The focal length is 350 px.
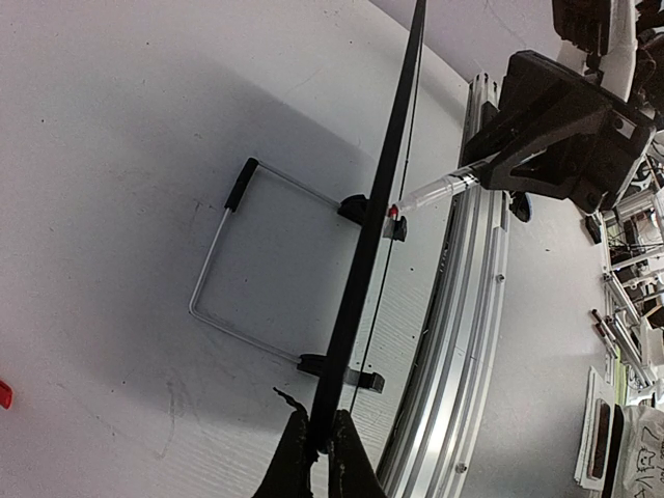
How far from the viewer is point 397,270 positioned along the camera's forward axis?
0.362 m

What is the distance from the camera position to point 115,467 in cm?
18.3

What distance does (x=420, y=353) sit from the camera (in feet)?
1.125

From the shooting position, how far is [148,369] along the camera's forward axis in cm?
22.1

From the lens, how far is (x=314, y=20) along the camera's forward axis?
1.517ft

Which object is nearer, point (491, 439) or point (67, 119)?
point (67, 119)

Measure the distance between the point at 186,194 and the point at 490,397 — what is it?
392 mm

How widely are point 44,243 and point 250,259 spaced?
17.1cm

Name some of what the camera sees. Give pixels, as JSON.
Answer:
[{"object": "wire stand", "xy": [209, 259]}]

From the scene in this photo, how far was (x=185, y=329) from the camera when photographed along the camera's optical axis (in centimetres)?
24.5

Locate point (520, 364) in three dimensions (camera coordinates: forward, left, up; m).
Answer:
(0.404, -0.264, -0.163)

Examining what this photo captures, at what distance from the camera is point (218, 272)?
0.895 ft

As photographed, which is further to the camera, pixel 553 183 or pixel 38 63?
pixel 38 63

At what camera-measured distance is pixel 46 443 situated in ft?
0.539

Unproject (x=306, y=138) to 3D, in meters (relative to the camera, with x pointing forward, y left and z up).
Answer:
(0.366, 0.018, 0.111)

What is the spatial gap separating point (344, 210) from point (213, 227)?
0.427 ft

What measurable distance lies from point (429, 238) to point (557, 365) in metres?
0.321

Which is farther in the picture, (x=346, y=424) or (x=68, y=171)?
(x=68, y=171)
